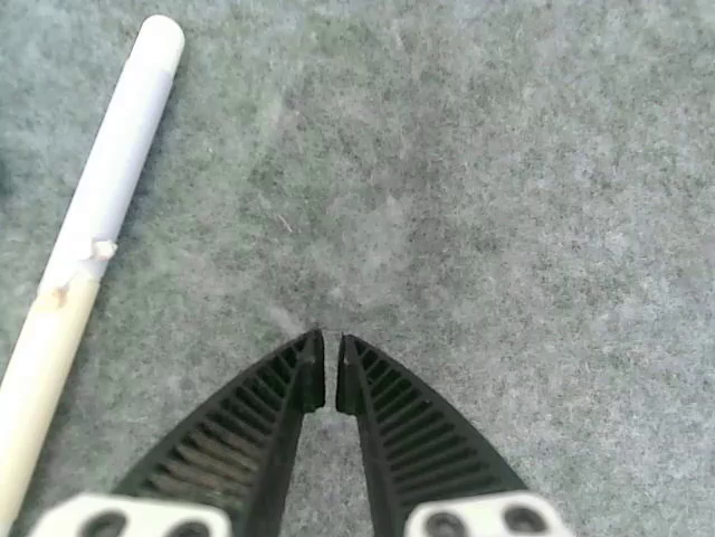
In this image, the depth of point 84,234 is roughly 121 mm.
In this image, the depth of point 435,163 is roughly 162 mm.
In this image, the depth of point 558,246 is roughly 172 mm.
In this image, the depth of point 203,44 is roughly 145 mm.
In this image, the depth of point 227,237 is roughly 140 mm.
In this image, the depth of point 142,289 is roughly 132 mm.
